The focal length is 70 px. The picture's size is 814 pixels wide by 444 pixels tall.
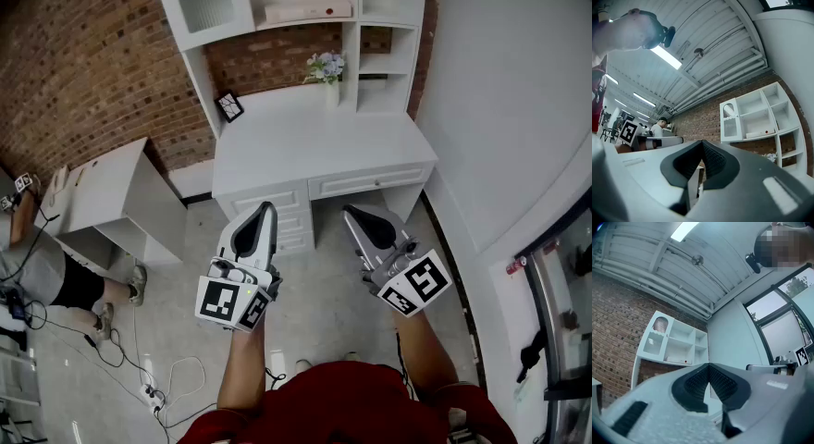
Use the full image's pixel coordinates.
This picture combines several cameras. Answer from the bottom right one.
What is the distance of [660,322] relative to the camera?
2.645 feet

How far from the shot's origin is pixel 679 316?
1.47 m

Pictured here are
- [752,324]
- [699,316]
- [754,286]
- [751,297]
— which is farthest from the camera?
[699,316]

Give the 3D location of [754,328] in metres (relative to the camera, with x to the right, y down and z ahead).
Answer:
(0.823, -0.065, 0.880)

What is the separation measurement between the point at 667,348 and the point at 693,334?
49.8cm

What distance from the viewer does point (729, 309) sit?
1.48 m

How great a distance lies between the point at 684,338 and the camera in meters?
1.24

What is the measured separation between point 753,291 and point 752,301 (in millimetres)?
266

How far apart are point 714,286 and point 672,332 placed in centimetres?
143.8

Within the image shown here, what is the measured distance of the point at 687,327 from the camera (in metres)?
1.17

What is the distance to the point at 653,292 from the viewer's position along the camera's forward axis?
1147mm

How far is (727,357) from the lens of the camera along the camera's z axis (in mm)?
1121

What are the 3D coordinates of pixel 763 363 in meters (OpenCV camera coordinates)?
(0.779, 0.403, 0.611)

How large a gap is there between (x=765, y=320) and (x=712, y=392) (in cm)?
169.9

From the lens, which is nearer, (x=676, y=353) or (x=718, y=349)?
(x=676, y=353)

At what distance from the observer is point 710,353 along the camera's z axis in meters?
1.50

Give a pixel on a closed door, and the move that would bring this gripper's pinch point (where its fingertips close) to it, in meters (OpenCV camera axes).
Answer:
[654, 337], offset (-0.685, 0.013, 0.698)

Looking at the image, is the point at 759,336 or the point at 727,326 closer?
the point at 759,336
